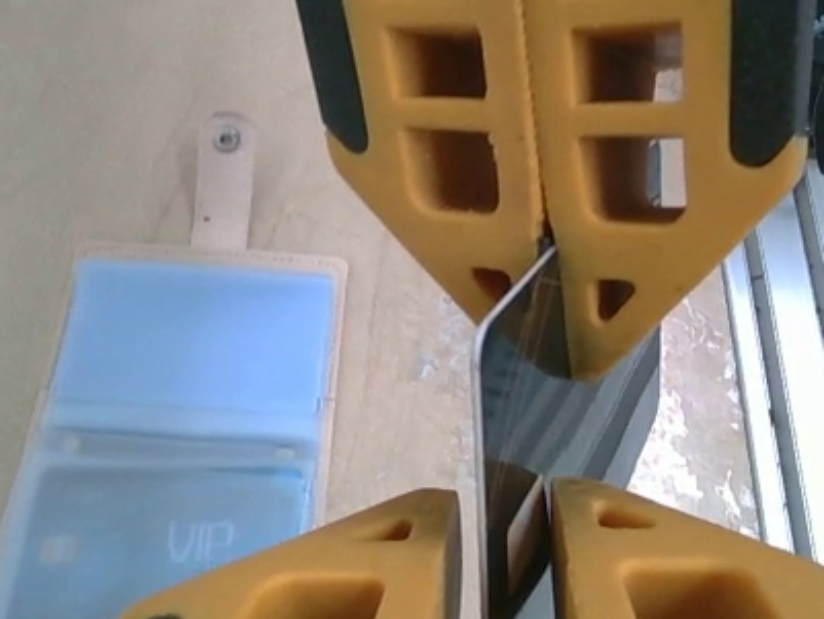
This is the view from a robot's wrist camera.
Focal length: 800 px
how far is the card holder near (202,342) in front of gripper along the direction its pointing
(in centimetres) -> 18.0 cm
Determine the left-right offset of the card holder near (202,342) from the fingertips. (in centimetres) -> left: 11.0 cm
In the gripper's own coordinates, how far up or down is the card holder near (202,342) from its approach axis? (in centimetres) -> down: 10.0 cm
